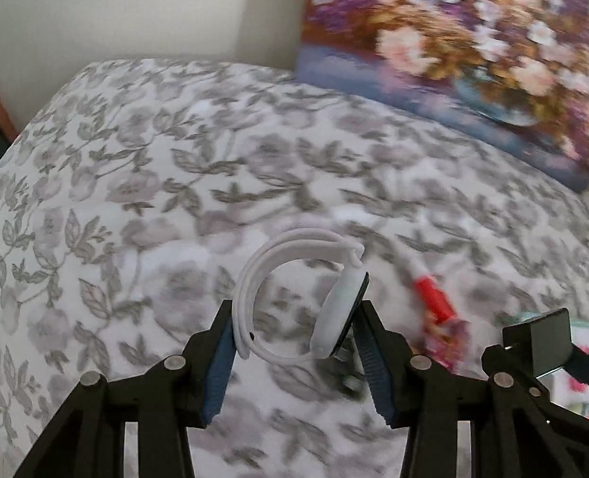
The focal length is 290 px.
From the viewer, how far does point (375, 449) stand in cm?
20.1

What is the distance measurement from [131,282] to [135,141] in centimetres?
20.2

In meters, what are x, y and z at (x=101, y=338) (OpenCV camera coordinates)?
(-0.187, 0.098, 0.227)

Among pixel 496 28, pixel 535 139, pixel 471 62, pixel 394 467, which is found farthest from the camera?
pixel 535 139

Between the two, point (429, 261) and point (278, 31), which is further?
point (278, 31)

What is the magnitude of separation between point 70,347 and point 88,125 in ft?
1.12

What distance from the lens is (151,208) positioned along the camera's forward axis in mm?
293

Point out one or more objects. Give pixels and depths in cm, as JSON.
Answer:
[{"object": "smartwatch", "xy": [300, 301], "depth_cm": 26.1}, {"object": "floral bedcover", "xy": [129, 192], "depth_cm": 30.3}]

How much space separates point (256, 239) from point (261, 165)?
0.316 feet

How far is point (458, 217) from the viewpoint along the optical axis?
1.024 feet

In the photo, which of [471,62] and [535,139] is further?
[535,139]

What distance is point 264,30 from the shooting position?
0.41 meters

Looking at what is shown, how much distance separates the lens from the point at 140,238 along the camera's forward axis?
0.908 ft

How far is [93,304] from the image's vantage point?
0.790ft

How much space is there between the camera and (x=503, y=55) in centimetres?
26.7

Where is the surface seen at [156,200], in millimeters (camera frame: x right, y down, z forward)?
(-155, -43, 300)

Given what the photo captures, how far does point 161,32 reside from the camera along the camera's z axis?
42.2 centimetres

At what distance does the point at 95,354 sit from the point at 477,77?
57.9 cm
